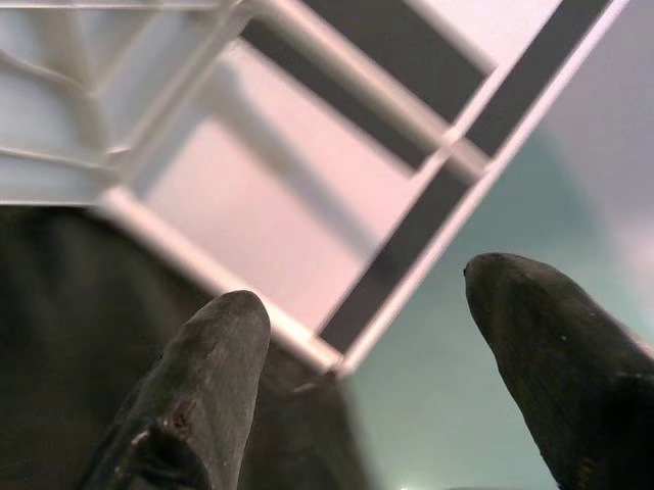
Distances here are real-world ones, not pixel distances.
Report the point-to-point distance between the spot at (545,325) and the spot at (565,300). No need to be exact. ~6 millimetres
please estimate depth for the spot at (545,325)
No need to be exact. It's 69 millimetres away.
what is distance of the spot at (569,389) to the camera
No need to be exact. Roughly 62 millimetres.
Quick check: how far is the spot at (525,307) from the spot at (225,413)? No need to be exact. About 56 millimetres.
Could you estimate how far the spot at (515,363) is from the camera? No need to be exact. Maybe 80 millimetres.
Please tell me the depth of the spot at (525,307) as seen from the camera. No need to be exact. Roughly 75 millimetres.
